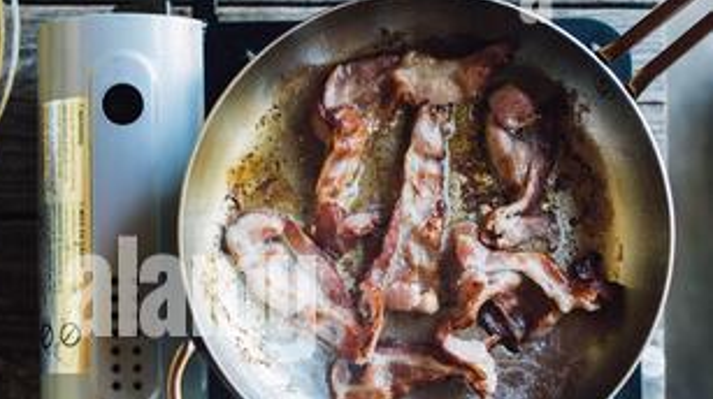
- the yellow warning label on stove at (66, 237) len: 16.3 cm
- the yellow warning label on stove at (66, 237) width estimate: 2.9 cm
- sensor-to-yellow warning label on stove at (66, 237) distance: 111.1 cm
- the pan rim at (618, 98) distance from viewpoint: 108.5 cm
